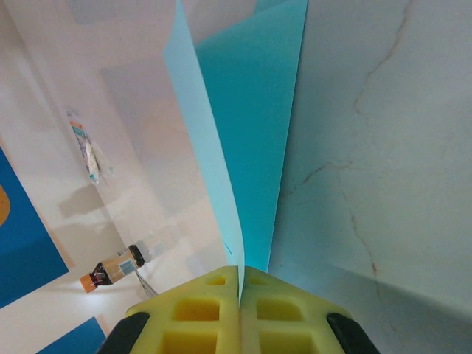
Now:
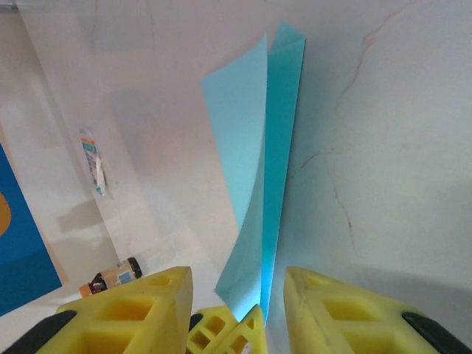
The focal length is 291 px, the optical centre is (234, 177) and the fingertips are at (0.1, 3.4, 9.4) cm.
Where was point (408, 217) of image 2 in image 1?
out of view
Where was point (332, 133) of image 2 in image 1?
[350, 138]
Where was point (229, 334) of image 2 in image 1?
out of view
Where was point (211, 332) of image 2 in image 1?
out of view
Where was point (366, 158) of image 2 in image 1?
[405, 181]
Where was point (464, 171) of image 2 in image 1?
out of view
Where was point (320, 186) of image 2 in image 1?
[331, 209]
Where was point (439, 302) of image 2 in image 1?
out of view
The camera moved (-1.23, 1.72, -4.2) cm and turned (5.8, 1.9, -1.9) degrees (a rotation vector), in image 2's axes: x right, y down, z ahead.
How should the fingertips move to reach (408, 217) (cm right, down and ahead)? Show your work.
In image 1: out of view, so can't triangulate
Depth by eye ~ 10.8 cm
Right of the camera = (x - centre x) * depth / focal length = (408 - 234) * 10.8 / 291 = 6.5 cm
Down from the camera = (y - centre y) * depth / focal length = (217 - 177) * 10.8 / 291 = 1.5 cm
From the fingertips = (right, down, depth) - fingertips = (6.5, 1.5, 10.8) - (0.1, 3.4, 9.4) = (6.4, -1.9, 1.4) cm
Between the fingers? no
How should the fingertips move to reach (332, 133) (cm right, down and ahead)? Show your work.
In image 1: (350, 138)
Lens distortion: small
Without the rotation = (350, 138) rotated by (-5.8, -1.9, 1.9) degrees = (339, 172)
Parallax in y = 172 - 133 = 39 px
Pixels from centre = 172 - 177 = -5 px
Depth = (focal length * move down - pixels from centre * move ahead) / parallax = (291 * 1.72 - (-5) * (-4.2)) / 39 = (500.52 - 21) / 39 = 479.52 / 39 = 12.3 cm
Right of the camera = (x - centre x) * depth / focal length = (332 - 234) * 12.3 / 291 = 4.1 cm
Down from the camera = (y - centre y) * depth / focal length = (133 - 177) * 12.3 / 291 = -1.9 cm
From the fingertips = (right, down, depth) - fingertips = (4.1, -1.9, 12.3) - (0.1, 3.4, 9.4) = (4.0, -5.3, 2.9) cm
Between the fingers? no
